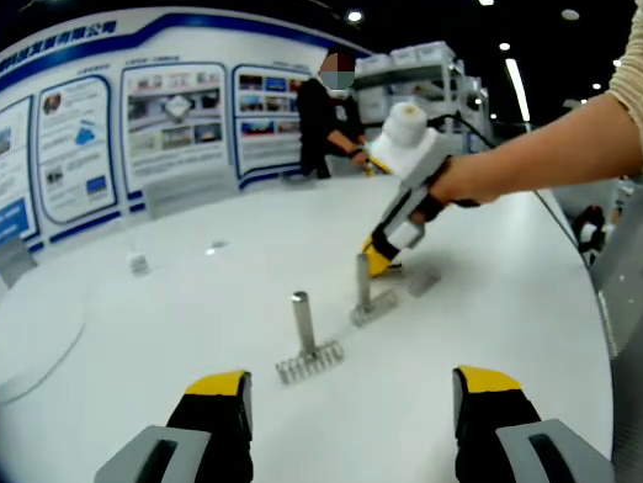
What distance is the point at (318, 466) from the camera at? Approx. 10.7 centimeters.
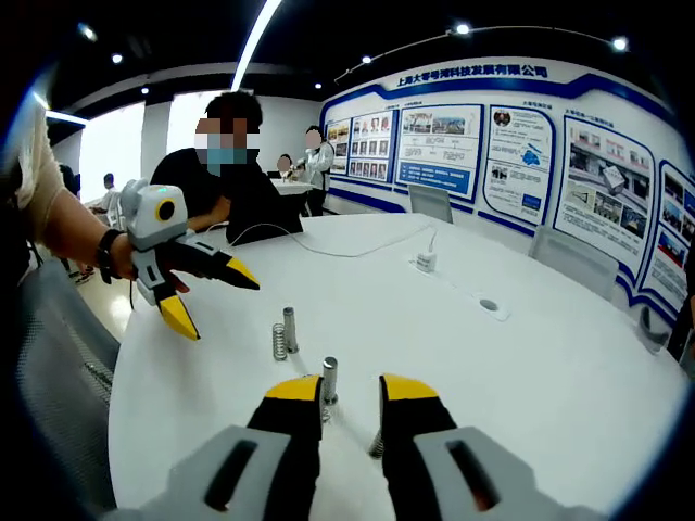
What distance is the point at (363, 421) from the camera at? Approx. 17.4 centimeters.
